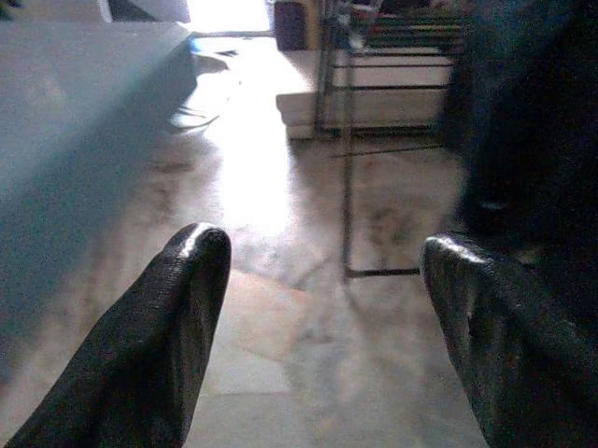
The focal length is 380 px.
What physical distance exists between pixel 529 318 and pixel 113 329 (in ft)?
0.22

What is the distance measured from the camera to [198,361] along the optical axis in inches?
3.01

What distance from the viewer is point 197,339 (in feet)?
0.24

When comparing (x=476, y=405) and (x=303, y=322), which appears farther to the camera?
(x=303, y=322)

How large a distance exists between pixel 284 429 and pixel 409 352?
32.1 centimetres

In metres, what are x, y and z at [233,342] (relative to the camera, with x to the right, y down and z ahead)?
(-0.156, 0.268, 0.864)

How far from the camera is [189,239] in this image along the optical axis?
0.283 feet

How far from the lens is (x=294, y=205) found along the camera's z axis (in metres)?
1.25

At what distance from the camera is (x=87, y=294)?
95.9 cm

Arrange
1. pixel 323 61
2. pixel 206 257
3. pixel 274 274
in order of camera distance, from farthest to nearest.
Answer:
pixel 323 61 → pixel 274 274 → pixel 206 257

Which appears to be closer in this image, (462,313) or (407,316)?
(462,313)

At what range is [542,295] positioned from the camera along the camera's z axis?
0.215 ft

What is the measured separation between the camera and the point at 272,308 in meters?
0.93

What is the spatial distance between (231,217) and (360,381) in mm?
635

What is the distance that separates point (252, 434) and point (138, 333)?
2.531 ft

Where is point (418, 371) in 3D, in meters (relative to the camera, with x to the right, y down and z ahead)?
(0.253, 0.321, 0.821)

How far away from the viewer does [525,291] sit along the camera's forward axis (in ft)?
0.22

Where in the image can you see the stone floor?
(243, 168)
